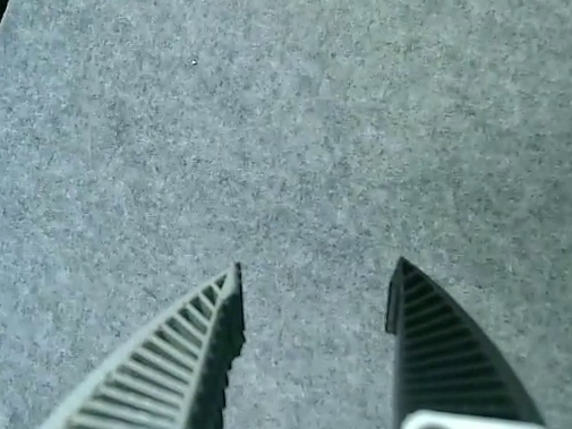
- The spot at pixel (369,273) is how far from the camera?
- 25.0cm
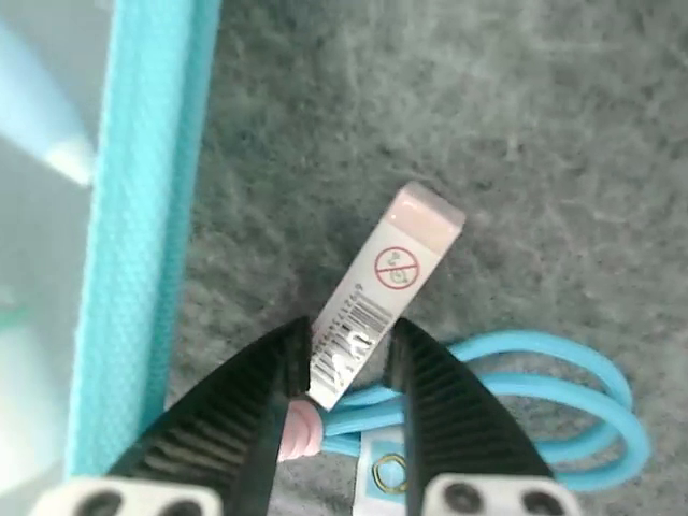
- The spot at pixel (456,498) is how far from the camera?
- 7.6cm
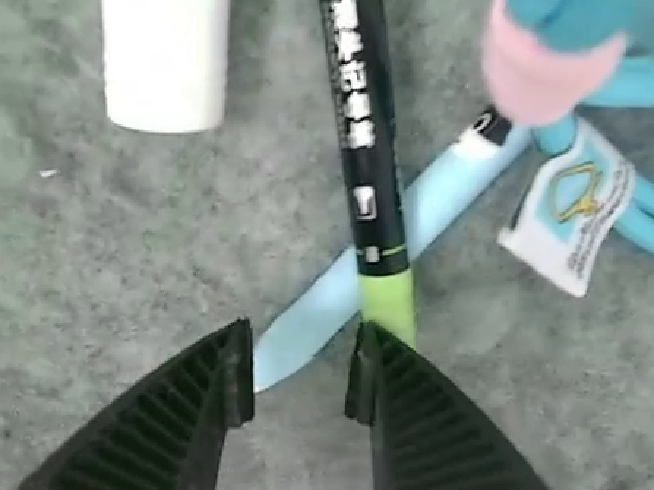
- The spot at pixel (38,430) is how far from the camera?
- 14.6cm
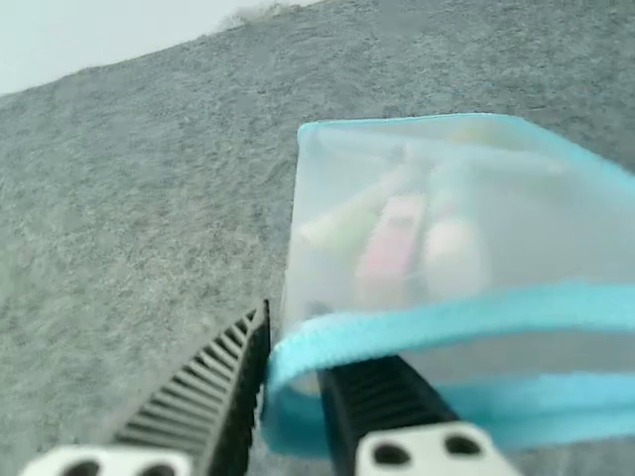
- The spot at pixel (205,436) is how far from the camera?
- 7.9cm
